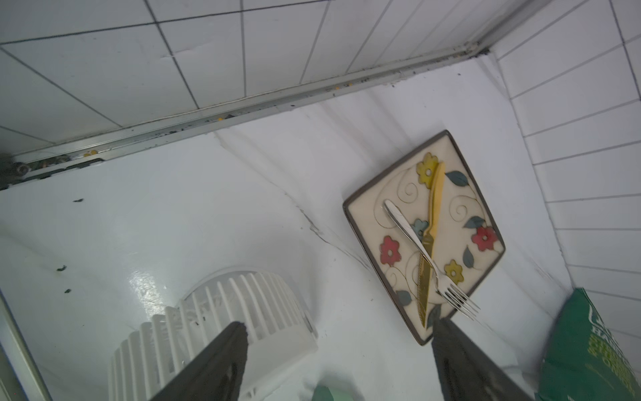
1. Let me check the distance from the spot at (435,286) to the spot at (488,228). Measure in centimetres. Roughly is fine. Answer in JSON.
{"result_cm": 14}
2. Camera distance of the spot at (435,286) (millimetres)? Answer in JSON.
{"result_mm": 322}
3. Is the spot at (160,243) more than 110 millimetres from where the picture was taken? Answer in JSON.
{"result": true}
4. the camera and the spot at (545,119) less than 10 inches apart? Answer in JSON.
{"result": false}
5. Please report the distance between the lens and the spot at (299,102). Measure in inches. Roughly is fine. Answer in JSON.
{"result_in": 11}
